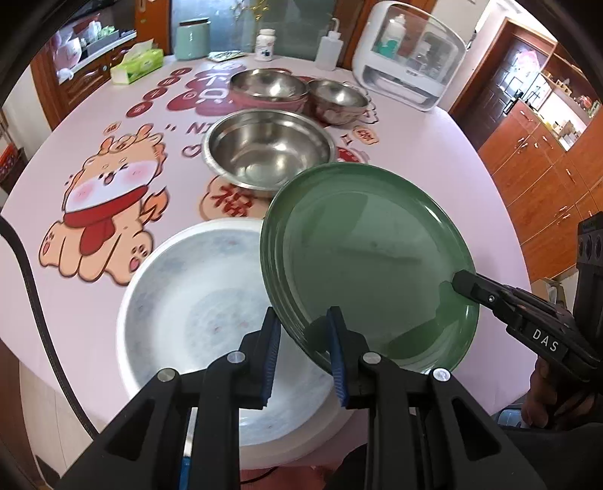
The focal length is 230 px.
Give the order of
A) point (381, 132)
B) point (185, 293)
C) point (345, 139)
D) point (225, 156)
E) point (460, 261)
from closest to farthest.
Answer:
1. point (460, 261)
2. point (185, 293)
3. point (225, 156)
4. point (345, 139)
5. point (381, 132)

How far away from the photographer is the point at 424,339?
0.452 ft

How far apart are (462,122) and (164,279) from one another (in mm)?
3620

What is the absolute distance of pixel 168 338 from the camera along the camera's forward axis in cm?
17.4

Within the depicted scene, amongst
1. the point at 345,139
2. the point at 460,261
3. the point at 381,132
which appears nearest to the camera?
the point at 460,261

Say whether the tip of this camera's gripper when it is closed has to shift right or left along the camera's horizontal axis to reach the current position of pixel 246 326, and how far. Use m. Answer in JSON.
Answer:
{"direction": "left", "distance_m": 0.047}

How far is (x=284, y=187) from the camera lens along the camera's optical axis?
0.154 m

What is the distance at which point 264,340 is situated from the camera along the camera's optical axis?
0.092 metres

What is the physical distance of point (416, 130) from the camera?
1.415 ft

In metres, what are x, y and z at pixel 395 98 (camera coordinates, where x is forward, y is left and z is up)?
(0.493, -0.263, 0.434)

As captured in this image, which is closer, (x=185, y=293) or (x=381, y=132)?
(x=185, y=293)

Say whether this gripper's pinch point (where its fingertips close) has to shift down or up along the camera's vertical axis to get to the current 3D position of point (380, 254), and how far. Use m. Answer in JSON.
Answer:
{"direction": "up", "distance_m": 0.036}

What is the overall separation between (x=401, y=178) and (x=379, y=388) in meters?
0.181

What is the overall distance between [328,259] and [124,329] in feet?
0.592

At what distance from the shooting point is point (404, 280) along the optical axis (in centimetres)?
15.9

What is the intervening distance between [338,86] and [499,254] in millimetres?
436

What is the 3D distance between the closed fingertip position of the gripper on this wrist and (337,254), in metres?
0.051

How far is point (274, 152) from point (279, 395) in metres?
0.283

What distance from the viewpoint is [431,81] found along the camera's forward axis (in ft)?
1.317

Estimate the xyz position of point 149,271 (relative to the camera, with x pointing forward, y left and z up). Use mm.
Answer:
(179, 137, -15)

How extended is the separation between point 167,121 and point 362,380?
1.394 ft

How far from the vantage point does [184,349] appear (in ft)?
0.569

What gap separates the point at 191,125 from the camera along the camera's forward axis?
296 mm

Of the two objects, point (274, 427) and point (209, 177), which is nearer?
point (274, 427)

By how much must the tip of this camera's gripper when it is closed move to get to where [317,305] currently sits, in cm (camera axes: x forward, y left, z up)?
(0.4, -1.0, 0.5)

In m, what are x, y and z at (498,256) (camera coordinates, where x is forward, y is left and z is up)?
(0.314, -0.371, -0.002)

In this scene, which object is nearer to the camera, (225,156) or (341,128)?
(225,156)
